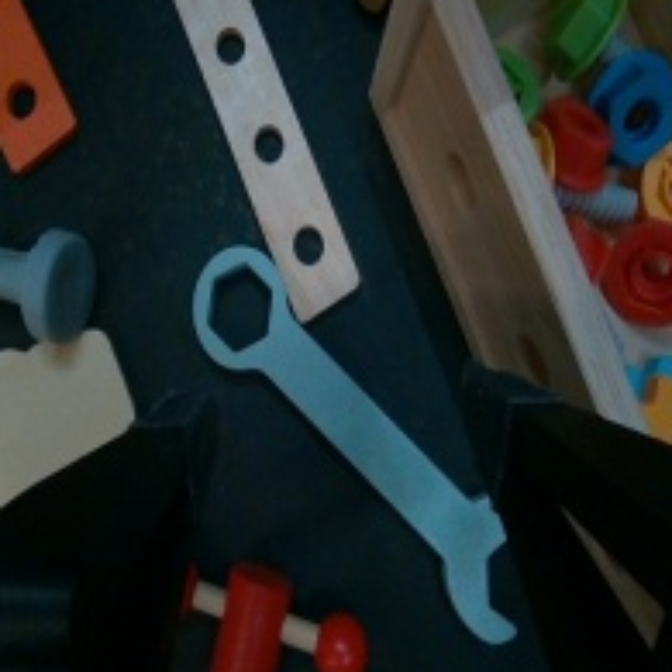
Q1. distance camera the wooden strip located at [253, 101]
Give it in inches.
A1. about 8.5 in

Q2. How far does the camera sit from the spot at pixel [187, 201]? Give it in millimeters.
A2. about 212 mm

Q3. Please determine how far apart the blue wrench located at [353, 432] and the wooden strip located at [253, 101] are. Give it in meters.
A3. about 0.106 m

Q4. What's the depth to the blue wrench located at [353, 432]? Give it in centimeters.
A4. about 21.0 cm

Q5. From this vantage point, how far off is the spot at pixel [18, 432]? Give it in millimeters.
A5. about 202 mm

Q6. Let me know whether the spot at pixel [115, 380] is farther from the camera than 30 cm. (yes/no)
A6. no

